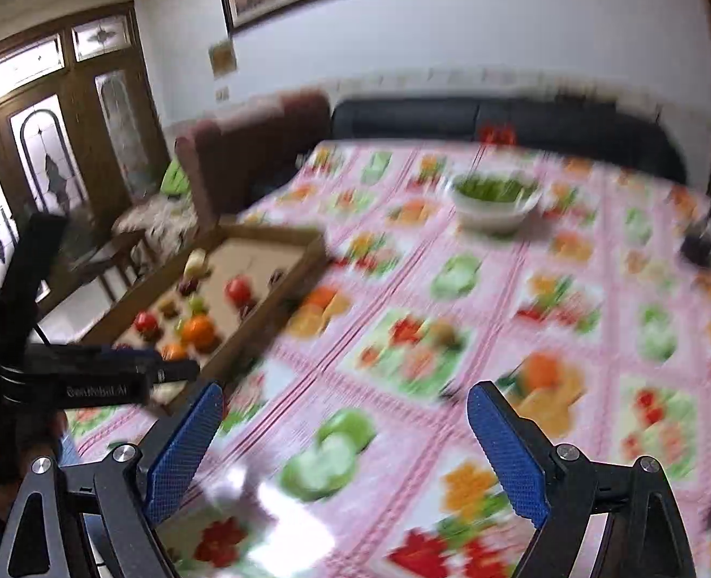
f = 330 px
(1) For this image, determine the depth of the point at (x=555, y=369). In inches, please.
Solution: Approx. 9.7 inches
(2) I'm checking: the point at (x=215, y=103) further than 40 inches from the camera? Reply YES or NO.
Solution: YES
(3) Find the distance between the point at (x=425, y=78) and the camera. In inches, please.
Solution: Approx. 59.7 inches
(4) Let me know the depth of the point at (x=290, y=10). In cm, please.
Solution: Approx. 154.0 centimeters
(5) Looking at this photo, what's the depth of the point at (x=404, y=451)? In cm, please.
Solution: Approx. 21.5 centimeters
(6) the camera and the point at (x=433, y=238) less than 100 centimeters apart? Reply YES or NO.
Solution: YES
